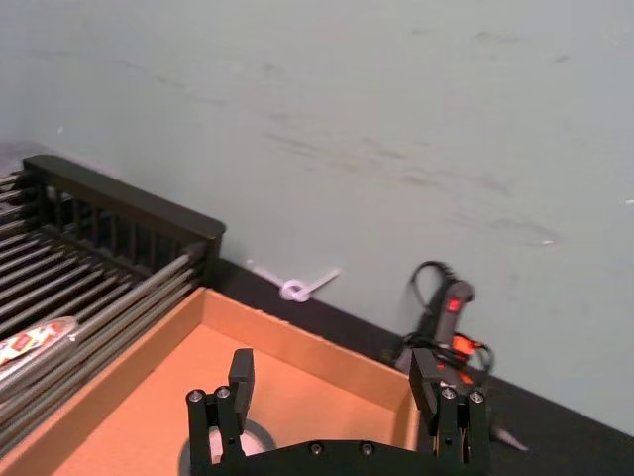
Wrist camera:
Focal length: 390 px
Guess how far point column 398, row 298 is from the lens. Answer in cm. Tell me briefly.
The z-distance from the camera to point column 398, row 298 is 39 cm.
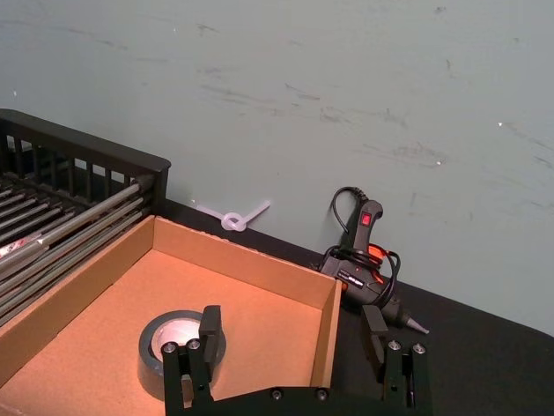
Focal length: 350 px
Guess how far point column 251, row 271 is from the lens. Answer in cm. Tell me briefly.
The z-distance from the camera to point column 251, row 271 is 34 cm.
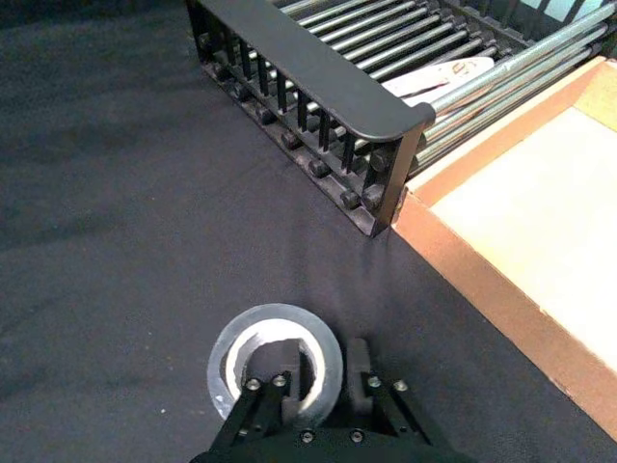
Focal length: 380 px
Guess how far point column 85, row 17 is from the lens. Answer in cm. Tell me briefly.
The z-distance from the camera to point column 85, row 17 is 36 cm.
